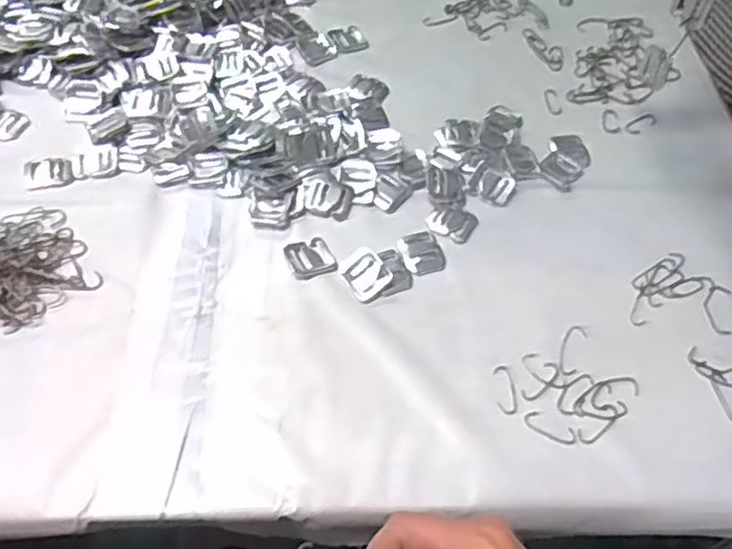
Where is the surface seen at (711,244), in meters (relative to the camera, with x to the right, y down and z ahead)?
(0.272, -0.024, 0.524)

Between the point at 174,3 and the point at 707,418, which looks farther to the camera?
the point at 174,3

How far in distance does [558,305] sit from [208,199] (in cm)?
28.0

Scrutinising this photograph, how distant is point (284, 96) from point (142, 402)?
0.295 meters

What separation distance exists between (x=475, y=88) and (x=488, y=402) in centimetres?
31.4

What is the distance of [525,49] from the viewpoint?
65.8cm

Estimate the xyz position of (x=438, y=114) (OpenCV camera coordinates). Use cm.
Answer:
(6.5, -14.2, 59.4)

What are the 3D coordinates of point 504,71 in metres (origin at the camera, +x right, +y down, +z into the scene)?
(0.131, -0.193, 0.633)

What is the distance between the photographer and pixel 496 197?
0.542 m

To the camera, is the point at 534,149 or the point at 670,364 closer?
the point at 670,364

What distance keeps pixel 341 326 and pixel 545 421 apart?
0.490 feet

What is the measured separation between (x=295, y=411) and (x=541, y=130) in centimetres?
33.4

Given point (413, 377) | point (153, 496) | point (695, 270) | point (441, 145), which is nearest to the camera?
point (153, 496)

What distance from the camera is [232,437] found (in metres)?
0.419

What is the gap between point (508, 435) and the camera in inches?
16.85

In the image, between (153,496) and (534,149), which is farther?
(534,149)

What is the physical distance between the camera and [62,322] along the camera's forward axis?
1.510 feet

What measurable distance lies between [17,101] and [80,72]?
0.197ft

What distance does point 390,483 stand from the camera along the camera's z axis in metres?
0.408

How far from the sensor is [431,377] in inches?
17.62

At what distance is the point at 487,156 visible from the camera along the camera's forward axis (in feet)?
1.837

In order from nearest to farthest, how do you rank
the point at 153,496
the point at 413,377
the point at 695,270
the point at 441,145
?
the point at 153,496 → the point at 413,377 → the point at 695,270 → the point at 441,145

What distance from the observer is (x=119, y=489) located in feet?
1.317
